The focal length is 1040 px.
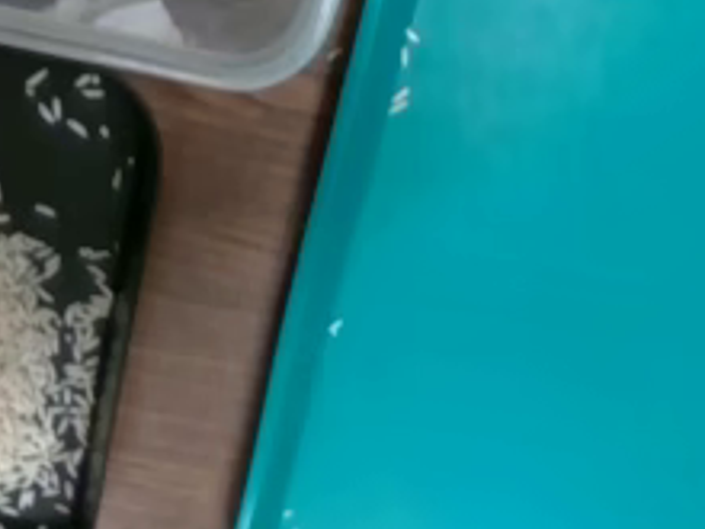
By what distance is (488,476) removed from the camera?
36.0 cm

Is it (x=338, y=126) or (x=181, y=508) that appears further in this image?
(x=181, y=508)

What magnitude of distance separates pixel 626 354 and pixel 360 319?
0.302 feet

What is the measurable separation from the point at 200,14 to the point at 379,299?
0.109m

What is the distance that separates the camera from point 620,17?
318mm

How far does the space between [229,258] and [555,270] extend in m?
0.106

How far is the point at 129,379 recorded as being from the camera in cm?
34.1

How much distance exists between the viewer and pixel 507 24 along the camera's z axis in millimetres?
316

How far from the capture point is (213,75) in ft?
0.708

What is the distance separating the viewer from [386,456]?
13.96 inches

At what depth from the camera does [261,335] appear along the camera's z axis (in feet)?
1.116

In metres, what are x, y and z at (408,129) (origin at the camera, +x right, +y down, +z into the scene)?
(0.018, -0.042, 0.323)

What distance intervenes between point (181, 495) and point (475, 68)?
0.170 m

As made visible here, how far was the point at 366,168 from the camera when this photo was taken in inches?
12.77

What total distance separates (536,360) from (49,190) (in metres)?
0.165

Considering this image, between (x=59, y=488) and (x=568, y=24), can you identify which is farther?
(x=59, y=488)

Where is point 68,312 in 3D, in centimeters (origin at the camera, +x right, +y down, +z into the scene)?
(-8.7, 1.5, 32.8)

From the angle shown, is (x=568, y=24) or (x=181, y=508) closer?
(x=568, y=24)

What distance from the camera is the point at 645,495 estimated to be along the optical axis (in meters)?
0.367

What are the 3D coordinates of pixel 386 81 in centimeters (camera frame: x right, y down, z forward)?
(1.1, -5.6, 31.7)

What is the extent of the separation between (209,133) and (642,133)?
137mm
